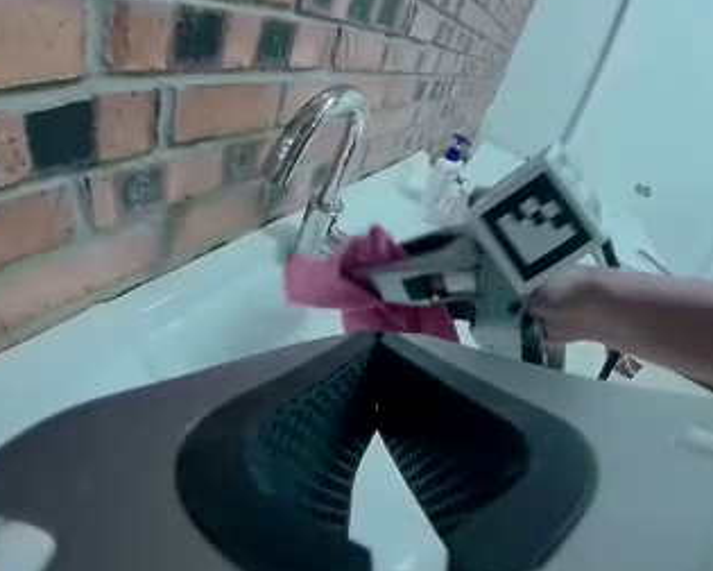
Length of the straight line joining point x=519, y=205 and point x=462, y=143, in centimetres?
about 52.6 cm
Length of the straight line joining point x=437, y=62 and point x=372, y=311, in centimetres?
about 54.5 cm
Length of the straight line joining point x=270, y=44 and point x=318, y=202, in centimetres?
about 18.6 cm
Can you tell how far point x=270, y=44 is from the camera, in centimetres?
about 24.0 cm
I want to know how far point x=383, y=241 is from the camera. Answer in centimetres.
about 28.9 cm
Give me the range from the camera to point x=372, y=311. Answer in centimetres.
about 29.3 cm
